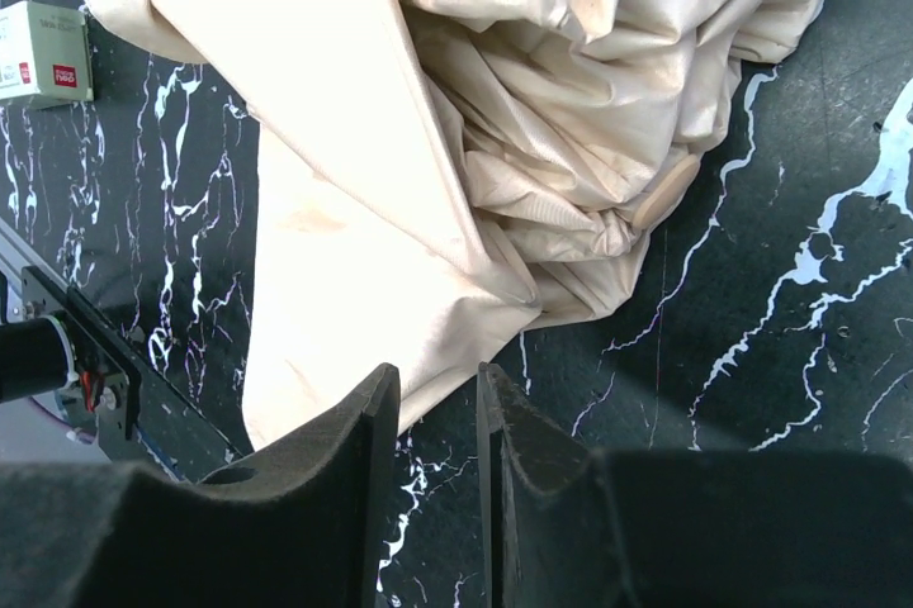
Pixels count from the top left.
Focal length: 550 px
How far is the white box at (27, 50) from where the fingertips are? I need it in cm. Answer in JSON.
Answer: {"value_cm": 38.0}
